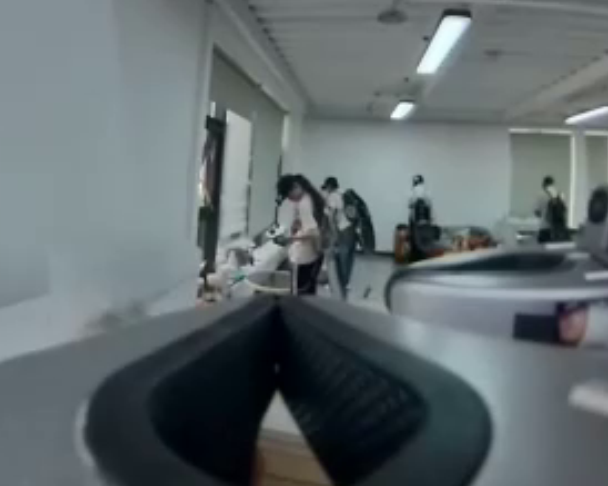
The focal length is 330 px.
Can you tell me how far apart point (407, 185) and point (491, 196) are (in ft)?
4.94

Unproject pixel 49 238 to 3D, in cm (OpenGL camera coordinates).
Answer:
(-98.4, -4.0, -112.0)

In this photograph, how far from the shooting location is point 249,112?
387.9 cm

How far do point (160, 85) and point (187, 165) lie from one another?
642 mm

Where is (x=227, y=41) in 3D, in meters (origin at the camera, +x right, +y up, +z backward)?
(-0.666, 1.769, -2.521)

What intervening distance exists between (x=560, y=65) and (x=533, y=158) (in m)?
2.27

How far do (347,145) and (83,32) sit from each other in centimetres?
485.5

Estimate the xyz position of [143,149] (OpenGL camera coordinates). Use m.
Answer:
(-0.877, 0.474, -1.635)

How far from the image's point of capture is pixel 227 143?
11.657 ft

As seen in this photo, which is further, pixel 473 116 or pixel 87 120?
pixel 473 116

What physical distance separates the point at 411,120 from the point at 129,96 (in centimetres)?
486.0

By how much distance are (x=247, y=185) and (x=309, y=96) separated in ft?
6.38

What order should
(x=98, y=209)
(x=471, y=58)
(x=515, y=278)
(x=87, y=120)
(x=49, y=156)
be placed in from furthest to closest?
1. (x=471, y=58)
2. (x=98, y=209)
3. (x=87, y=120)
4. (x=49, y=156)
5. (x=515, y=278)

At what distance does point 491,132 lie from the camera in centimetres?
512.3

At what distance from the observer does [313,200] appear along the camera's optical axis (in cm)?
294.7

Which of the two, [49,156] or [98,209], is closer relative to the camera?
[49,156]

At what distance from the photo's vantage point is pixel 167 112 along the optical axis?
178.8cm

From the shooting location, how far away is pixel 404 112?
4683 millimetres

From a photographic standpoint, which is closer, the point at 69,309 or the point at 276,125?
the point at 69,309

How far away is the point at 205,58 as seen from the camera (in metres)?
2.06

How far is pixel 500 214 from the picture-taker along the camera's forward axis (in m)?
5.53

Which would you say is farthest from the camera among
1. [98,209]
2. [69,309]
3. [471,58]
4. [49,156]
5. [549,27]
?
[471,58]

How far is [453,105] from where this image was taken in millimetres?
5165
